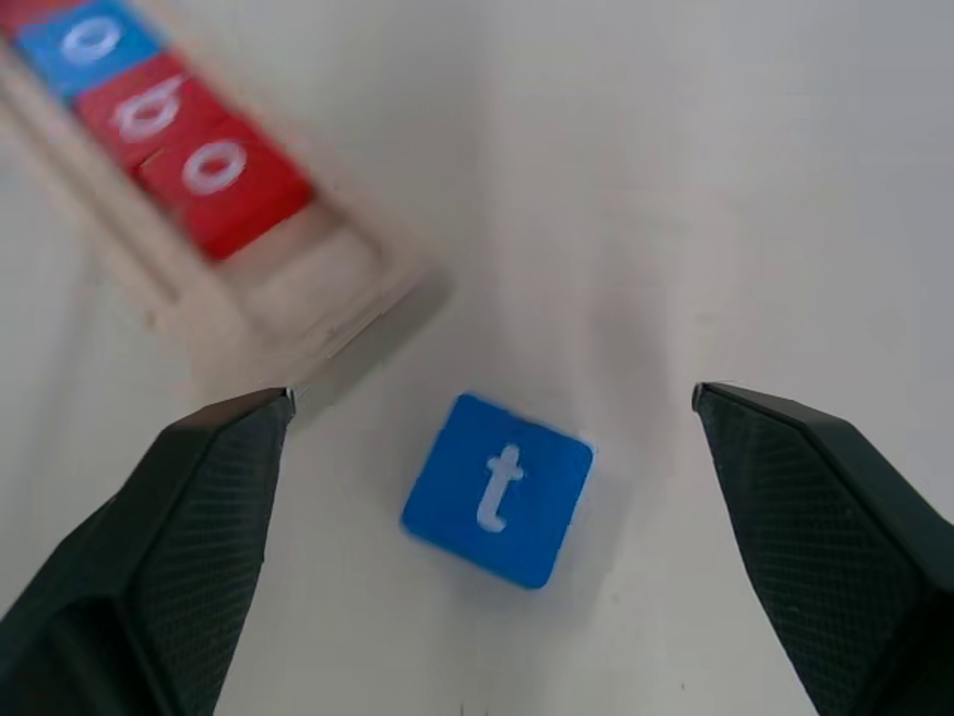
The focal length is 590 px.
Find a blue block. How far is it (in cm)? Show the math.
Pixel: (498, 488)
Edge pixels: (428, 461), (570, 521)
Size in the image = sqrt((570 - 428)^2 + (521 - 461)^2) = 154 px
Real size ≈ 3.1 cm
Distance from the camera = focal length * real size / size in the image = 590 * 3.1 / 154 = 11.9 cm
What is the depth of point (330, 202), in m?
0.15
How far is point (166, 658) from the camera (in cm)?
6.1
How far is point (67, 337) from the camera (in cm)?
13.9
